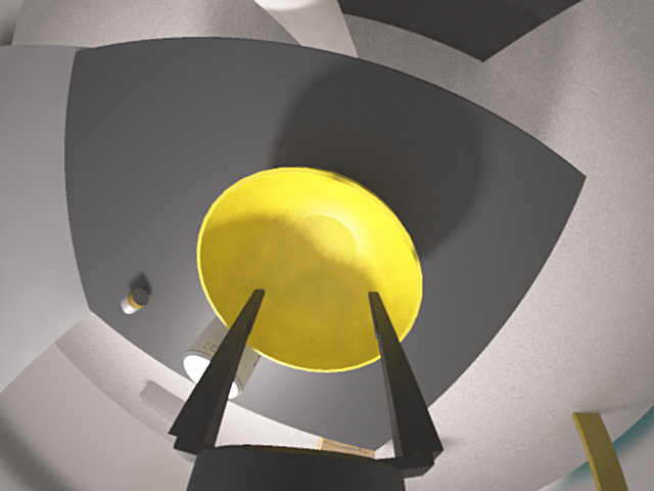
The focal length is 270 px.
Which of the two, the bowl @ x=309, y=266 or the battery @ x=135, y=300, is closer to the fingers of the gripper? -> The bowl
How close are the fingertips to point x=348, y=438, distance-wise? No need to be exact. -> Approx. 17 in
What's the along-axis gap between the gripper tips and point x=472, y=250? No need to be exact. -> Approx. 3 in
